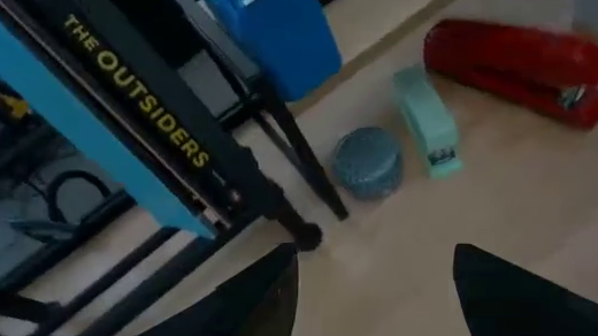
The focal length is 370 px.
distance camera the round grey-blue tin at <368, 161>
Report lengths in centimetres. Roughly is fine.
In this image, the depth of the round grey-blue tin at <368, 161> is roughly 33 cm.
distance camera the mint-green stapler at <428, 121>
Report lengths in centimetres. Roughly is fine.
In this image, the depth of the mint-green stapler at <428, 121> is roughly 32 cm.
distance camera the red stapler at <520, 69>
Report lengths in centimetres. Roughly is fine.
In this image, the depth of the red stapler at <520, 69> is roughly 33 cm.
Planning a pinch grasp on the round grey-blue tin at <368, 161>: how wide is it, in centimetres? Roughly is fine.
To fit around the round grey-blue tin at <368, 161>, the fingers should spread 6 cm.
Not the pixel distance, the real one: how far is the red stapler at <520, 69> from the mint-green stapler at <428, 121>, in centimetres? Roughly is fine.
The distance of the red stapler at <520, 69> from the mint-green stapler at <428, 121> is about 10 cm.
